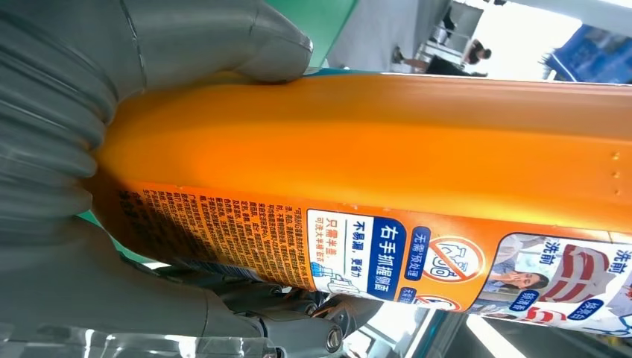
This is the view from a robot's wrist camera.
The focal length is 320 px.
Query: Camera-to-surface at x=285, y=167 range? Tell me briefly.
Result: Looks like 83 mm.
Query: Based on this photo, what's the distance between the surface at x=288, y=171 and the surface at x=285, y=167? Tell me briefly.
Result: About 1 mm.
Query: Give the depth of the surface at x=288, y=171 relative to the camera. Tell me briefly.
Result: 83 mm or so.
